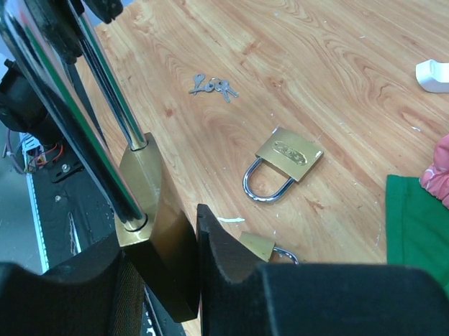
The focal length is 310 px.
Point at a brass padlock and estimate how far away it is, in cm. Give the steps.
Pixel: (287, 151)
Edge pixels: (252, 199), (302, 137)
Apparent size = √((302 - 252)² + (199 - 137)²) = 80 px
Physical size ≈ 9.9 cm
Depth = focal length × physical size / apparent size = 310 × 9.9 / 80 = 38.4 cm
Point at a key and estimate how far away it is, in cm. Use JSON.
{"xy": [198, 78], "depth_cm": 50.8}
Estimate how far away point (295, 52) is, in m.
0.47
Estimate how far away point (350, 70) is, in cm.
42.1
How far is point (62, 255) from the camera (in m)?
0.44
